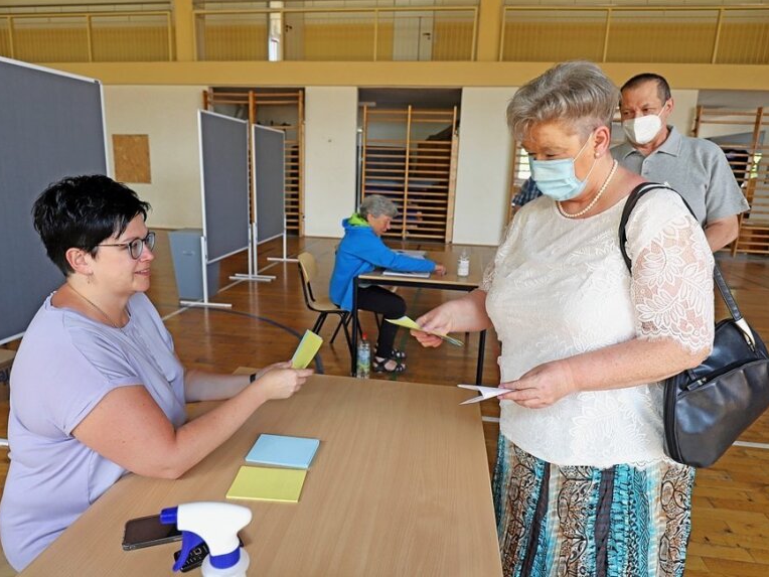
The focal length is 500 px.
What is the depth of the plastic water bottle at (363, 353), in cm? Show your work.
Edges: (365, 332), (363, 378)
Physical size parallel to the image plane ≈ 29.2 cm
Apparent size = √((365 - 363)² + (378 - 332)²) = 46 px
Depth = focal length × physical size / apparent size = 500 × 29.2 / 46 = 317.4 cm
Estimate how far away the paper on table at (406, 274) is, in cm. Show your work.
Edges: (382, 272), (430, 276)
Physical size parallel to the image plane ≈ 33.1 cm
Apparent size = √((430 - 382)² + (276 - 272)²) = 48 px
Depth = focal length × physical size / apparent size = 500 × 33.1 / 48 = 344.8 cm
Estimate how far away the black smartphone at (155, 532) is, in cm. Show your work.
Edges: (121, 543), (180, 532)
Physical size parallel to the image plane ≈ 8.4 cm
Apparent size = √((180 - 121)² + (543 - 532)²) = 60 px
Depth = focal length × physical size / apparent size = 500 × 8.4 / 60 = 70.0 cm
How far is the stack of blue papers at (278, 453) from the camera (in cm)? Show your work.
Edges: (250, 448), (315, 455)
Physical size parallel to the image plane ≈ 14.9 cm
Apparent size = √((315 - 250)² + (455 - 448)²) = 65 px
Depth = focal length × physical size / apparent size = 500 × 14.9 / 65 = 114.6 cm
